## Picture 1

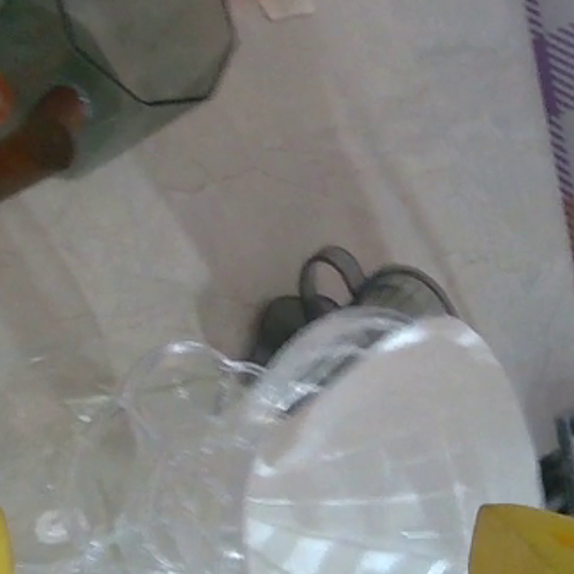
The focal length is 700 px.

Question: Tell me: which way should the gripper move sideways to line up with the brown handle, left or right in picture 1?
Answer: left

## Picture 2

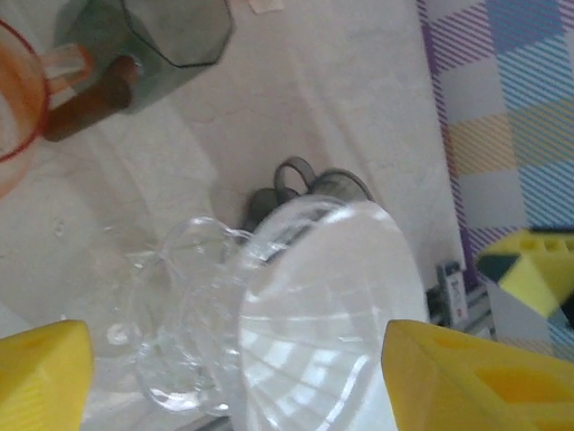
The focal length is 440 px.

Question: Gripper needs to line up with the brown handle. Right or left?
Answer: left

